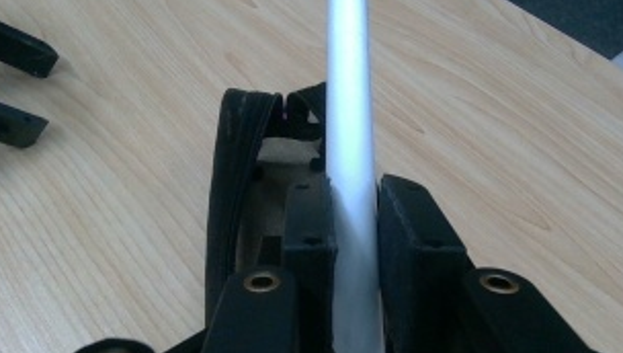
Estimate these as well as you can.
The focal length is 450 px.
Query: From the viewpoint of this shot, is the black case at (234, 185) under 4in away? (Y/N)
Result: N
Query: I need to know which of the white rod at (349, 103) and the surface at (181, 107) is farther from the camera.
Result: the surface at (181, 107)
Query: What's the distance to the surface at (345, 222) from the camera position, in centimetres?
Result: ~10.3cm
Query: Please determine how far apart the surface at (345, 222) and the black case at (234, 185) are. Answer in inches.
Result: ~3.2in
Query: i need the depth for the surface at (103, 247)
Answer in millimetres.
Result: ~232mm
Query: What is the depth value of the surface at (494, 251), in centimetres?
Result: ~25.2cm
